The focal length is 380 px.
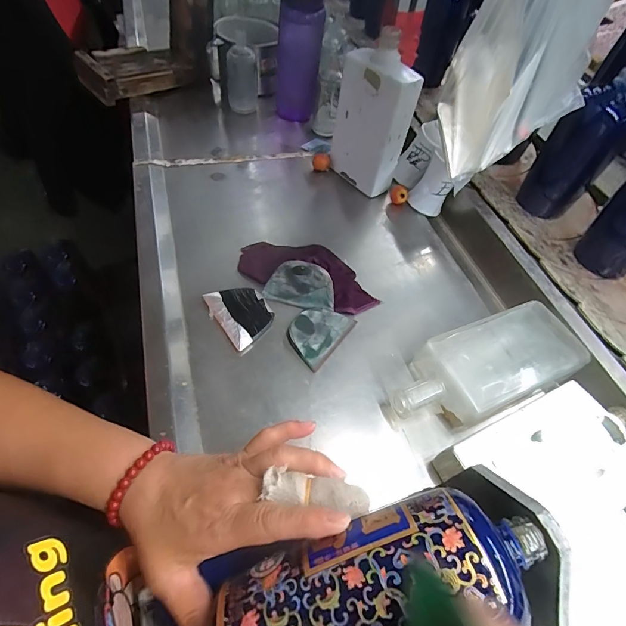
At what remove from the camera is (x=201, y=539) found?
0.230m

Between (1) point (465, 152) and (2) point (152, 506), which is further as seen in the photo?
(1) point (465, 152)

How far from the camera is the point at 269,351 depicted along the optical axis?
0.420m

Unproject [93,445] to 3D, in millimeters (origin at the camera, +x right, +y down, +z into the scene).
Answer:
(-163, 98, 280)

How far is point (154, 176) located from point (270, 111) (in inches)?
11.36

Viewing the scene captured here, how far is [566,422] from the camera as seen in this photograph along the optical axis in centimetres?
35.9

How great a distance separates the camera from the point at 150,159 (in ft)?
1.922

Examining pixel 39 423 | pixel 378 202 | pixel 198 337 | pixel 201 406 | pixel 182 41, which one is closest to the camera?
pixel 39 423

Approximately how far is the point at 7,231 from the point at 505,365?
160.3cm

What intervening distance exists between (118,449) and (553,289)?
1.649ft

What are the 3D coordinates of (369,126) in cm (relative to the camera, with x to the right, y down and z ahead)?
(8.1, -26.5, 53.6)

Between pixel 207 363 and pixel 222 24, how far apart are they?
708 mm

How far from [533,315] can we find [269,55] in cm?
65.3

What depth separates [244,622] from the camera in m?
0.199

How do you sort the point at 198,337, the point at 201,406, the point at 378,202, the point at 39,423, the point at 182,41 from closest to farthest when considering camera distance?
the point at 39,423 < the point at 201,406 < the point at 198,337 < the point at 378,202 < the point at 182,41

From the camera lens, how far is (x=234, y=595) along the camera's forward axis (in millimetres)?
214

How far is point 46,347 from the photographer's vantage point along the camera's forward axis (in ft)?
2.881

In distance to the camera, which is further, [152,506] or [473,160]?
[473,160]

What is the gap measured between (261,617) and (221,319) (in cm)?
28.8

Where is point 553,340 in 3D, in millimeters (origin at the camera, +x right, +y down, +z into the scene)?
(265, 31, 417)

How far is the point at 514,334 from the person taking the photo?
0.408 meters

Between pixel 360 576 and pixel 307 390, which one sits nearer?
pixel 360 576

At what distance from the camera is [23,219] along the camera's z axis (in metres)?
1.279
